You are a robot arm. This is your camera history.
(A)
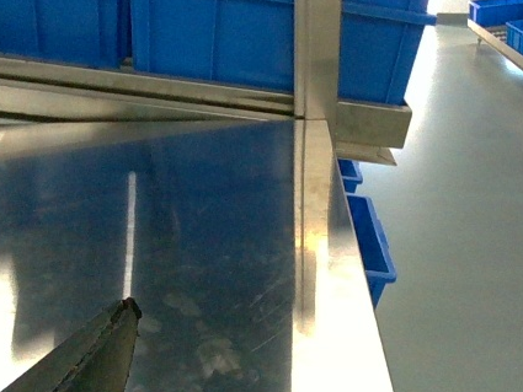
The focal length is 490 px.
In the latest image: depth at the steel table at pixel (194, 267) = 453 millimeters
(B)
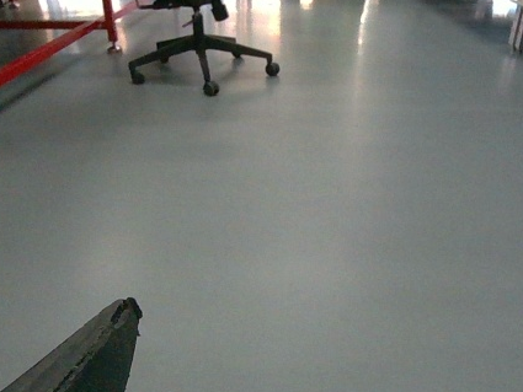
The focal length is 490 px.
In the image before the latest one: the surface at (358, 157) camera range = 852 millimeters
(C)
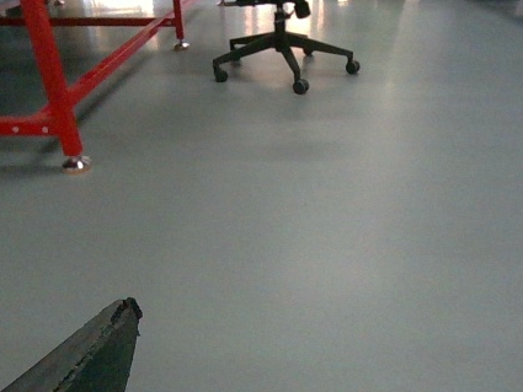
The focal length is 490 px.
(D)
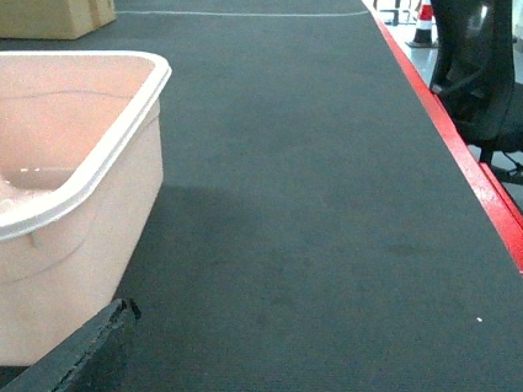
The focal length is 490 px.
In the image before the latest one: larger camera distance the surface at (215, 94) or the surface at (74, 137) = The surface at (215, 94)
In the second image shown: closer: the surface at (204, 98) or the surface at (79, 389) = The surface at (79, 389)
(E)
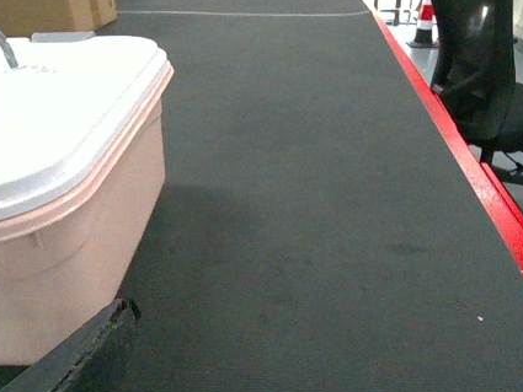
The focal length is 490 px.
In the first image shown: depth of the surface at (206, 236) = 495 millimeters
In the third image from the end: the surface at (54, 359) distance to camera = 83 millimeters
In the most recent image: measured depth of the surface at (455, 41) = 1678 millimeters
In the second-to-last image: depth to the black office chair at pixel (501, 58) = 1492 millimeters
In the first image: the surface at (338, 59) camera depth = 703 millimeters
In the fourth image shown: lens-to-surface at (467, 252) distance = 470 millimeters
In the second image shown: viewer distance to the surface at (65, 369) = 79 millimeters
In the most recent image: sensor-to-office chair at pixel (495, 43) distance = 1471 millimeters
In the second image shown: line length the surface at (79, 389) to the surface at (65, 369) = 5 millimeters
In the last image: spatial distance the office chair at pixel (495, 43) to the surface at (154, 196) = 1344 millimeters
